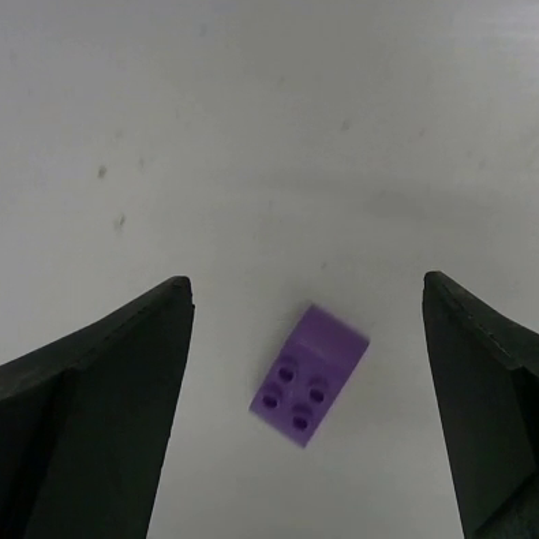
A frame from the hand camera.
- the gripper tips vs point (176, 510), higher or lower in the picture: Higher.
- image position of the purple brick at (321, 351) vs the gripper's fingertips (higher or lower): Lower.
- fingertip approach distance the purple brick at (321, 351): 1.1 inches.
